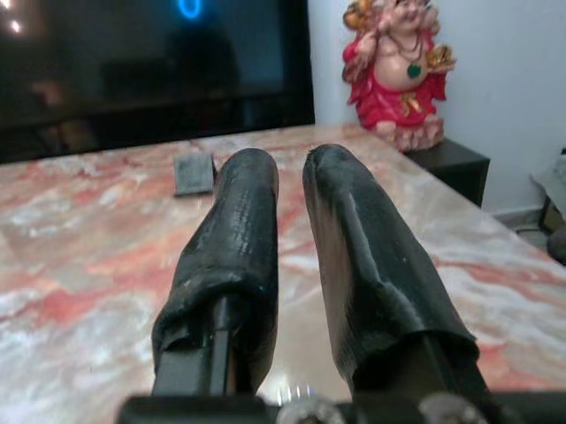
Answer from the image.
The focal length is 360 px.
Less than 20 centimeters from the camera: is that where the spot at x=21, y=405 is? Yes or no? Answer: no
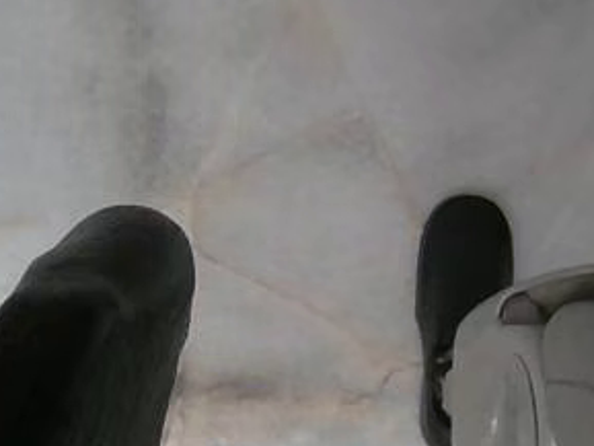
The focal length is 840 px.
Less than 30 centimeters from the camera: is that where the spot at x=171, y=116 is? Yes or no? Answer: no
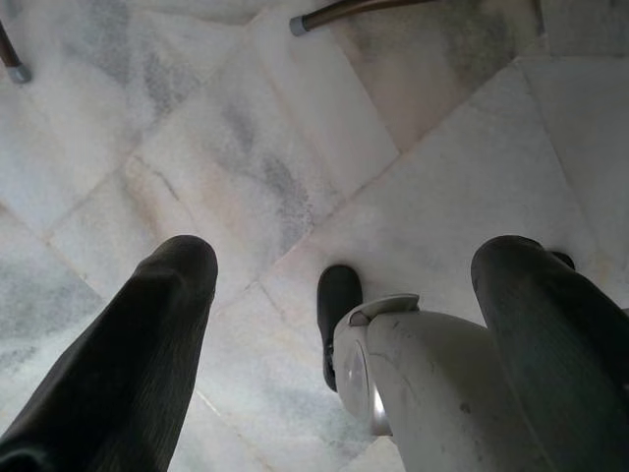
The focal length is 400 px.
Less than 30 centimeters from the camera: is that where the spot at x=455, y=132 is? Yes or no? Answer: no
